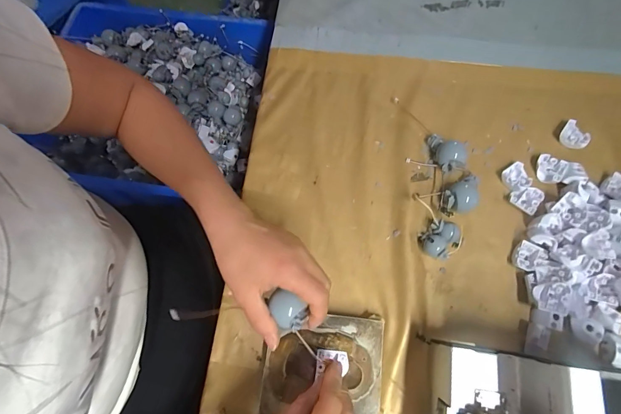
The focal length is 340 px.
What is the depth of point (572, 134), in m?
0.421
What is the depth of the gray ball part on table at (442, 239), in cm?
38.2
